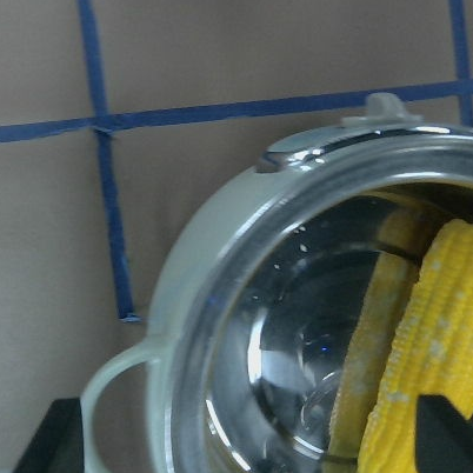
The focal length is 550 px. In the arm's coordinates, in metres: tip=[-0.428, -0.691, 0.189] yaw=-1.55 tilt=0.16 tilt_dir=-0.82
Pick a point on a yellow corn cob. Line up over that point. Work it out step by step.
Yellow corn cob: at (472, 282)
Going straight down, the gripper lands at: (214, 353)
Error right in the picture ≈ 0.136 m
Error up in the picture ≈ 0.019 m
Picture right, in the arm's axes = (cos(yaw), sin(yaw)) = (cos(-1.55), sin(-1.55)) = (0.021, -1.000)
Picture up, in the arm's axes = (-sin(yaw), cos(yaw)) = (1.000, 0.021)
Move = error right × picture right + error up × picture up = 0.136 × (0.021, -1.000) + 0.019 × (1.000, 0.021) = (0.022, -0.136) m
New position = tip + move = (-0.428, -0.691) + (0.022, -0.136) = (-0.406, -0.827) m
Length of the move = √(0.022² + (-0.136)²) = 0.138 m
Lined up before the move (within 0.02 m)? 0.138 ≥ 0.02, so no
